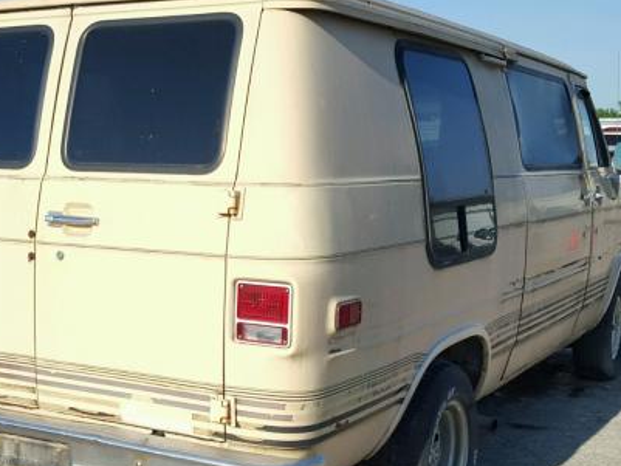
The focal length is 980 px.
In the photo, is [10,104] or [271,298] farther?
[10,104]

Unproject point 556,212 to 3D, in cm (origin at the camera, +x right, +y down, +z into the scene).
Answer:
(136, -11, 553)

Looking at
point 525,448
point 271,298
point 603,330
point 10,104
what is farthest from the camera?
point 603,330

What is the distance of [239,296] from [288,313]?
0.19m

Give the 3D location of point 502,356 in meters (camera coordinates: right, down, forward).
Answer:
(0.96, 0.62, 4.94)

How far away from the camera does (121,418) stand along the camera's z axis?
356 centimetres

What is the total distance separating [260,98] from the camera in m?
3.39

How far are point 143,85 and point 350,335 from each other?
1211 millimetres

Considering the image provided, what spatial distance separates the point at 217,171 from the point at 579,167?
3.36 metres

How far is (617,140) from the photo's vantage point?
10.5 metres

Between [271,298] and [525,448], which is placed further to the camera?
[525,448]

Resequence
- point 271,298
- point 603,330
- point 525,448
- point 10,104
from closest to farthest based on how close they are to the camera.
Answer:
point 271,298 < point 10,104 < point 525,448 < point 603,330

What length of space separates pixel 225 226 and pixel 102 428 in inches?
36.0

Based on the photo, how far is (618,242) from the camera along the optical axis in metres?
7.02

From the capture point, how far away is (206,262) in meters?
3.37

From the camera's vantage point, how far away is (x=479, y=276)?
14.7ft

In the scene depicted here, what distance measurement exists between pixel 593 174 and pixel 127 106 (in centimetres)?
366

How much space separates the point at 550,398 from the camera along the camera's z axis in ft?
22.5

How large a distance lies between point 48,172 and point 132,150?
36 cm

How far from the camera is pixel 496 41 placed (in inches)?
197

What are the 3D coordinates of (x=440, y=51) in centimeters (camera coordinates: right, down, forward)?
(57, -80, 439)

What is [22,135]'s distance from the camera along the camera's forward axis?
12.5ft

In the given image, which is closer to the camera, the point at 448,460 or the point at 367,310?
the point at 367,310
